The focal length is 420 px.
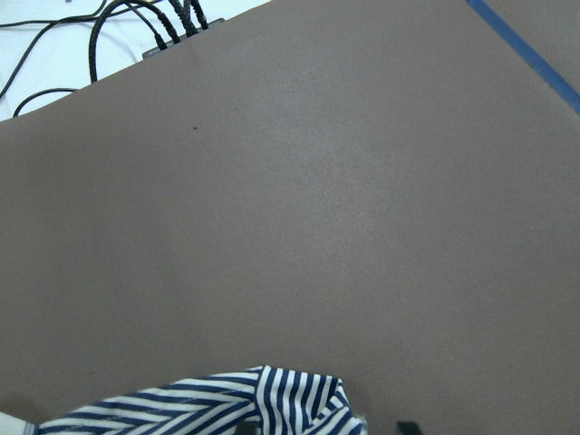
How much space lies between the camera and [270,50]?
0.300 m

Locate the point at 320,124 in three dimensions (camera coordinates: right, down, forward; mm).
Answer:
(19, -59, 270)

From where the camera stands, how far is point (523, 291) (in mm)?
214

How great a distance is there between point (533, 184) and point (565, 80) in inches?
3.14

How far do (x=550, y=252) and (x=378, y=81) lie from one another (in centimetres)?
14.6

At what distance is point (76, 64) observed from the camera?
0.465 m

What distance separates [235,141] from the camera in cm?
27.2

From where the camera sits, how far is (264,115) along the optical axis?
0.278 m

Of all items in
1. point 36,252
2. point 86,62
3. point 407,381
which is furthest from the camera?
point 86,62

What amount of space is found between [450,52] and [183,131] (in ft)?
0.612

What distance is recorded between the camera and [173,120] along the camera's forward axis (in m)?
0.284

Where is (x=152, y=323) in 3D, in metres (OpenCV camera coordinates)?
(-0.075, 0.058, 0.229)

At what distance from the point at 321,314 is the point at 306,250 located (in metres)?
0.036

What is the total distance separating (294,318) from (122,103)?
194 mm

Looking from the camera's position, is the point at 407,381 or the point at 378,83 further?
the point at 378,83

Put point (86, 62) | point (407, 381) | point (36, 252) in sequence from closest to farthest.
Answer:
1. point (407, 381)
2. point (36, 252)
3. point (86, 62)

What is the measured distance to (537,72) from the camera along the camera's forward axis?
266 millimetres

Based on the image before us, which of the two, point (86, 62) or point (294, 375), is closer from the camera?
point (294, 375)

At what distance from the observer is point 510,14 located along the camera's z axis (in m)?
0.287

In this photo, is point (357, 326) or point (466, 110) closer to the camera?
point (357, 326)

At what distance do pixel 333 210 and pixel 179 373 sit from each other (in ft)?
0.397

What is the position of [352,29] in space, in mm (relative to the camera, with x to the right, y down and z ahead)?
(43, -133, 299)

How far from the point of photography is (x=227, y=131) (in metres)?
0.276
